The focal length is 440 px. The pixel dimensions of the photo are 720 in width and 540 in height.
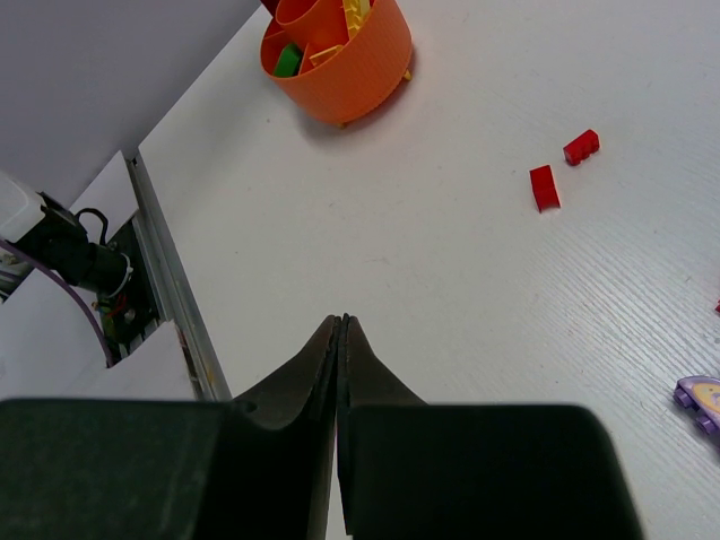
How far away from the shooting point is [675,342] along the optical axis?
0.273 metres

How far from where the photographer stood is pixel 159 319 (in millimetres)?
559

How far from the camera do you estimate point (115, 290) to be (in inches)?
23.28

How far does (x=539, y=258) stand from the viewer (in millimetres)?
337

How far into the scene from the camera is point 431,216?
40.3 centimetres

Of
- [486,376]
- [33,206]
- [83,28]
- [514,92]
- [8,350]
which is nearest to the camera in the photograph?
[486,376]

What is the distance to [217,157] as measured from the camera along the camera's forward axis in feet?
2.060

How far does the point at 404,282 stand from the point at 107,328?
1.440ft

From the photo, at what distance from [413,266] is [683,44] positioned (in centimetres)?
27.0

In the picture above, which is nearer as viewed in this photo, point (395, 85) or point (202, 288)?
point (395, 85)

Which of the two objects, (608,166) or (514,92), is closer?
(608,166)

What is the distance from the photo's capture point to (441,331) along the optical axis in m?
0.357

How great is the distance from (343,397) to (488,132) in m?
0.374

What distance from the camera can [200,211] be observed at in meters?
0.600

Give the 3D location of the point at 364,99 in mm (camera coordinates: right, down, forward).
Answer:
(5, -176, 460)

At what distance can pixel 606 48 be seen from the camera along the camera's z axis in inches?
14.69

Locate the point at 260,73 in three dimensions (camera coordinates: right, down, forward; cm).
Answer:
(-14.7, -28.9, 65.3)

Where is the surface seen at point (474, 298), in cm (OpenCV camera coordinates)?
(9.1, 2.3, 35.3)

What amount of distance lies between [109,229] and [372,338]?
1.762 feet

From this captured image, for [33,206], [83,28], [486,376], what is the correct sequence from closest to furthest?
[486,376] → [33,206] → [83,28]

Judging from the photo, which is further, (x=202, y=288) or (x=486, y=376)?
(x=202, y=288)

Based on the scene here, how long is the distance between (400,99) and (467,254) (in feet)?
0.682

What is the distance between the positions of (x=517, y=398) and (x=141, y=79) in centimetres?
77.5
